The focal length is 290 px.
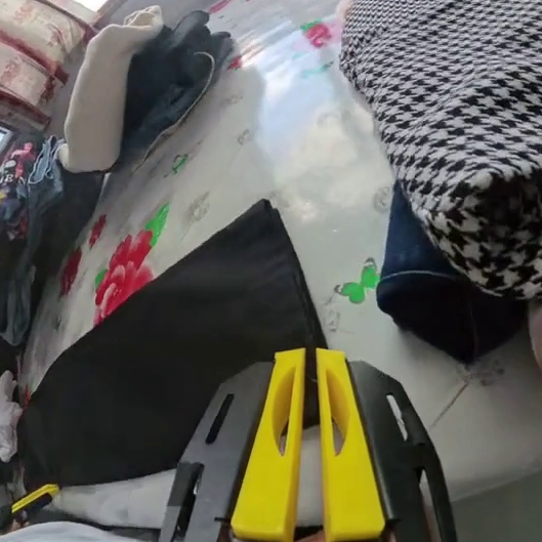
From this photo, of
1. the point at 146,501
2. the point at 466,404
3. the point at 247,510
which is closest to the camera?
the point at 247,510

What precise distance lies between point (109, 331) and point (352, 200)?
339 millimetres

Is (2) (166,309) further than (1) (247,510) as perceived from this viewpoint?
Yes

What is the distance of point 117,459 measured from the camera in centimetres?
27.2

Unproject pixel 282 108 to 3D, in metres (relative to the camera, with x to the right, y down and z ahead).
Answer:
(0.010, -0.195, 0.326)

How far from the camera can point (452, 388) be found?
0.428 ft

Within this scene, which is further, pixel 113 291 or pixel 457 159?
pixel 113 291

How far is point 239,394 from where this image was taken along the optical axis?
0.089m

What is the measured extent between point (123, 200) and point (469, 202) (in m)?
0.557

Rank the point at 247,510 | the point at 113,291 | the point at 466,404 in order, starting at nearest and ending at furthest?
1. the point at 247,510
2. the point at 466,404
3. the point at 113,291

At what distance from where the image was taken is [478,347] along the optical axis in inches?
4.55

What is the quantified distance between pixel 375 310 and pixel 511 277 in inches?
3.77

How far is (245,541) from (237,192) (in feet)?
0.971

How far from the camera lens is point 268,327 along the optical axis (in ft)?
0.700

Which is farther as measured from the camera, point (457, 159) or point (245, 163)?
point (245, 163)

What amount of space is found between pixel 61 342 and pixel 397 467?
67.0 centimetres

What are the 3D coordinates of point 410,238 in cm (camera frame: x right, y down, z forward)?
(7.4, -2.1, 14.6)

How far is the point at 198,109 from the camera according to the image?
0.468 meters

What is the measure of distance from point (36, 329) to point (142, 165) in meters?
0.626

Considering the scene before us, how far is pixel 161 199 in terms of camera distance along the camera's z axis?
0.405 metres

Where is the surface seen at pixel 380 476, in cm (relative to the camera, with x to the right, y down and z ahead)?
(2.7, 4.9, 5.5)

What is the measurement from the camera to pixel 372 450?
6.3 centimetres

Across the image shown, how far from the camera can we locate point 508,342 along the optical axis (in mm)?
122
